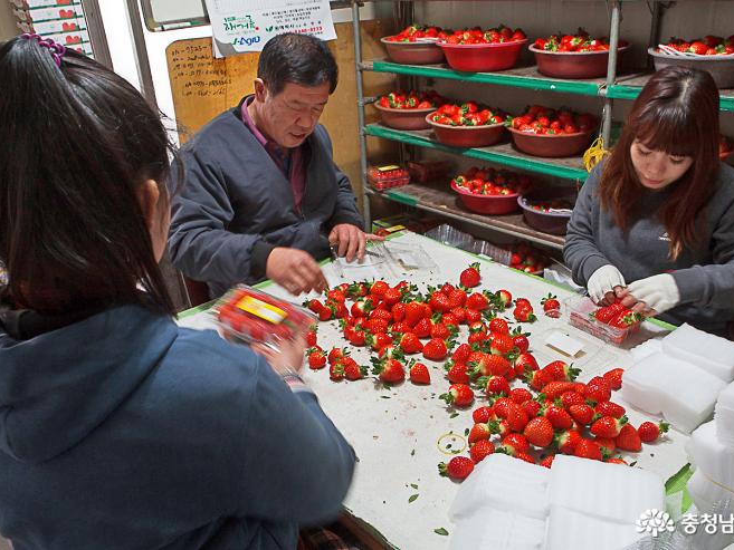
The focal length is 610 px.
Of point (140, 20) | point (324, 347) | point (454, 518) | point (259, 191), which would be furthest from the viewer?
point (140, 20)

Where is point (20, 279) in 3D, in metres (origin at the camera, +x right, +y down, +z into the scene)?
(-0.41, 0.01, 0.71)

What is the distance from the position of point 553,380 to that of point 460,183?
2327 millimetres

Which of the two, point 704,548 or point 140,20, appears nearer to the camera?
point 704,548

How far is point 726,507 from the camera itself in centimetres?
102

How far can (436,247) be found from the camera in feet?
8.16

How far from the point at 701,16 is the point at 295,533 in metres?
3.10

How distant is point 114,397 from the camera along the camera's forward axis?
0.71 m

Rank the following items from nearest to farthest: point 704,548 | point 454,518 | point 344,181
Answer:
point 704,548, point 454,518, point 344,181

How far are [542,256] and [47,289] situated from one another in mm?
3355

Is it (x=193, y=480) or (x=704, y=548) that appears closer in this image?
(x=193, y=480)

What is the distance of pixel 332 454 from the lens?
907 mm

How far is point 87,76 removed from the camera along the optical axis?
710 mm

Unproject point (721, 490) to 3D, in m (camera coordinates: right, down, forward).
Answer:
(0.59, 0.36, 1.03)

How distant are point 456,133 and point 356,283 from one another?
5.73 ft

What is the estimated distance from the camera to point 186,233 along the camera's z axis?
6.93 ft

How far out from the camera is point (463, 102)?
162 inches

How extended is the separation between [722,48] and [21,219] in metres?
2.78

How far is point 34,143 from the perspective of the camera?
66 cm

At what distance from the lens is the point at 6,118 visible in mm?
665

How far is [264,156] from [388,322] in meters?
0.81

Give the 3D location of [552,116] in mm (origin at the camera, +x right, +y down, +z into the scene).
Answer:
(1020, -873, 3376)
